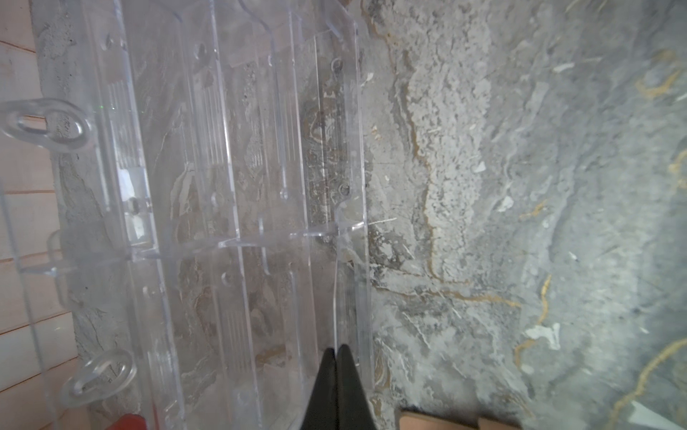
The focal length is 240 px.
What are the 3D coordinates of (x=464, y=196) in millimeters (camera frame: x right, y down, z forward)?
(62, -11, 117)

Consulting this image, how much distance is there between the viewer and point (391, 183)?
12.8 cm

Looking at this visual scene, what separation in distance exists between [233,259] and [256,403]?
0.108 m

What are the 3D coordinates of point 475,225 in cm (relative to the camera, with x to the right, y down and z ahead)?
(6.7, 0.2, 11.7)

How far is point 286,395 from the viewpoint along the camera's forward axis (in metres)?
0.175

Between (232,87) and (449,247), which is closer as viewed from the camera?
(449,247)

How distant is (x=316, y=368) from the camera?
162 mm

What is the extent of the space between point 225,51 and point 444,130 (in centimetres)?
14.2

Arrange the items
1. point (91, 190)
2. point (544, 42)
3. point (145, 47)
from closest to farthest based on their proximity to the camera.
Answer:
point (544, 42) → point (145, 47) → point (91, 190)

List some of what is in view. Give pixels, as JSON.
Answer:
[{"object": "acrylic rack", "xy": [223, 186]}]

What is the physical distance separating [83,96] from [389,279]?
0.300 m

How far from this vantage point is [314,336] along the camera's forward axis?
15.9 cm

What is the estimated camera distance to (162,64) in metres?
0.175

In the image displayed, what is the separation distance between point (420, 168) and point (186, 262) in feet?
0.617

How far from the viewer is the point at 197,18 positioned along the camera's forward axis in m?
0.158

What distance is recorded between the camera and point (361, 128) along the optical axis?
13.0cm

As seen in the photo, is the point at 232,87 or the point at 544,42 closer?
the point at 544,42

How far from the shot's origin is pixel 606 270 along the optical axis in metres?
0.101
